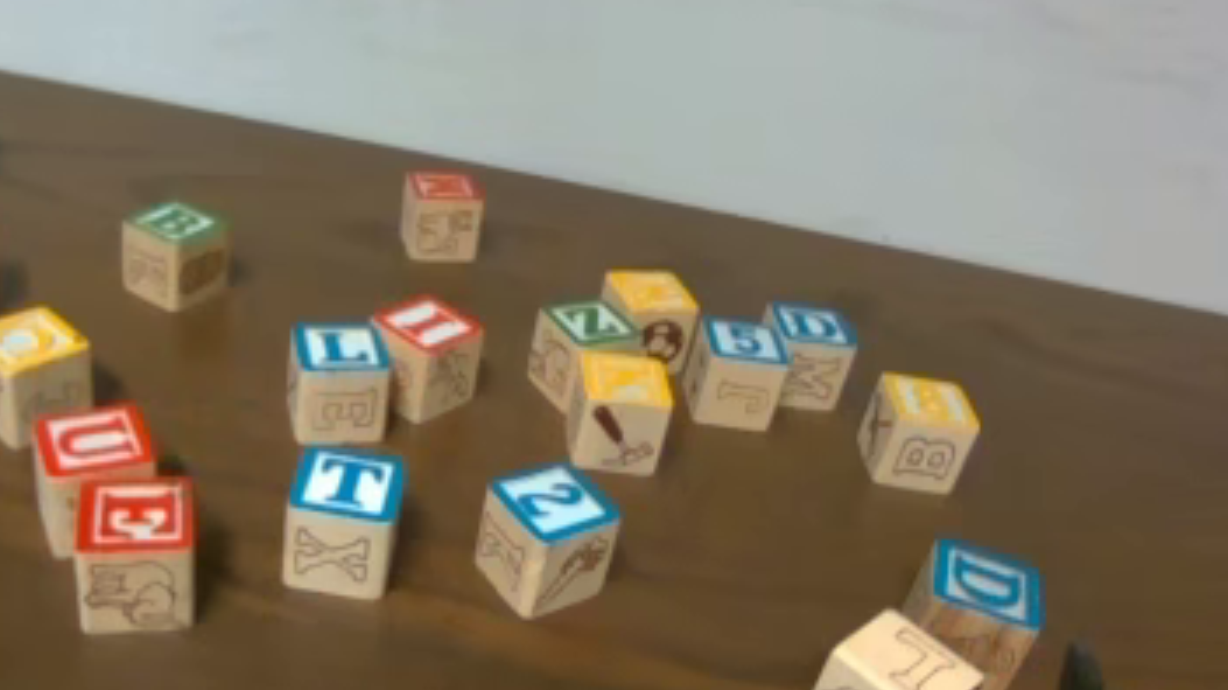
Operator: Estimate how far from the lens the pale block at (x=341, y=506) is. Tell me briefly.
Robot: Around 12.3 inches.
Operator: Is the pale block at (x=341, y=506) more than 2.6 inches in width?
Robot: no
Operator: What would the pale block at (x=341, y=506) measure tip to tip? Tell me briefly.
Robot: Best guess, 1.6 inches.
